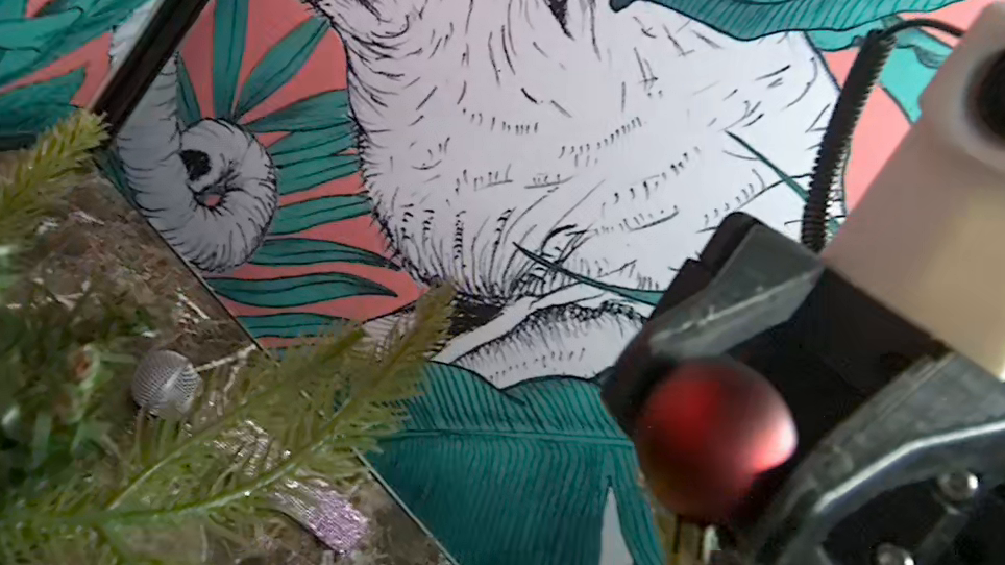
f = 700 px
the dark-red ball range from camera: 11.0 centimeters
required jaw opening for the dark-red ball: 2.5 centimeters
